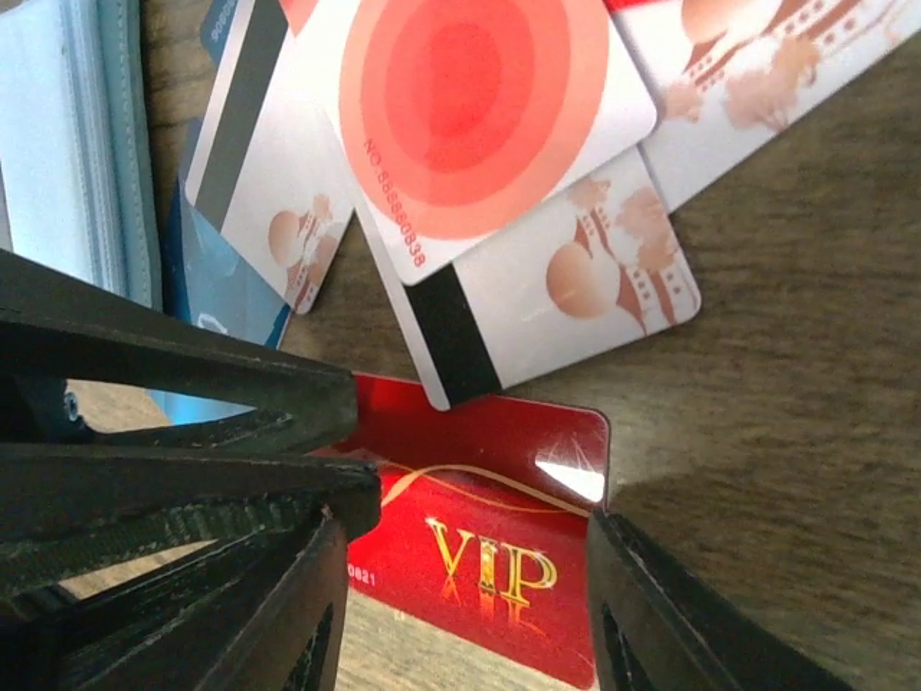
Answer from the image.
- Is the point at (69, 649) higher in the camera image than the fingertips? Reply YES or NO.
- NO.
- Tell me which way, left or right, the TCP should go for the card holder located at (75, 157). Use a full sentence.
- To center on the card holder located at (75, 157), the arm must translate left.
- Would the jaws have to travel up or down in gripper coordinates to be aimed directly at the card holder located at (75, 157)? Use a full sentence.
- In the gripper's frame, the vertical direction toward the card holder located at (75, 157) is up.
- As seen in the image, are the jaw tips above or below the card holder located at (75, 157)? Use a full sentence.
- The jaw tips appear below the card holder located at (75, 157) in the image.
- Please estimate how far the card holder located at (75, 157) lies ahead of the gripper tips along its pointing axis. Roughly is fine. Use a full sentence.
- The forward distance from the fingertips along the approach axis to the card holder located at (75, 157) is 9 centimeters.
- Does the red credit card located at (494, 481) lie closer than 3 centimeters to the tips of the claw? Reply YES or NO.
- YES
